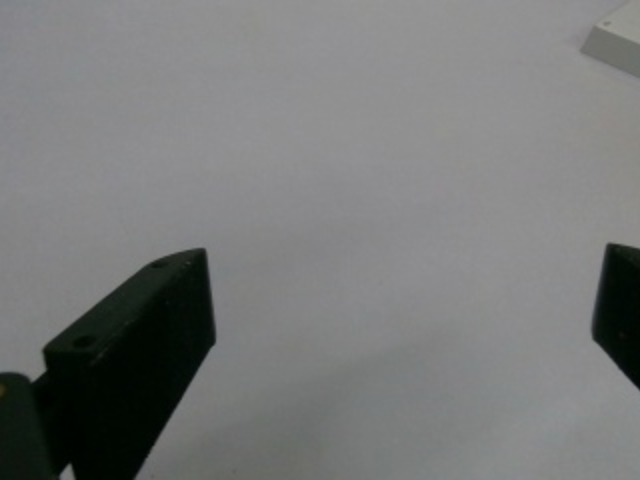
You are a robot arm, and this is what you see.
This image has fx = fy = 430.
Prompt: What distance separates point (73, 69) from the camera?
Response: 253 mm

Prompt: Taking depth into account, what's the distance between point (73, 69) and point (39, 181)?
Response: 95 mm

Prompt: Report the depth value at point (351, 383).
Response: 145 mm

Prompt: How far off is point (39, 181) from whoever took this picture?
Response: 193 mm

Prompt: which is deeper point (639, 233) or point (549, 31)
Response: Point (549, 31)

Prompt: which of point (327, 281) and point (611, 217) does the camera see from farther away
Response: Point (611, 217)

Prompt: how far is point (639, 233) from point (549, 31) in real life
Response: 266 mm

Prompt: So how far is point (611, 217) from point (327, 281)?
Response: 159 mm

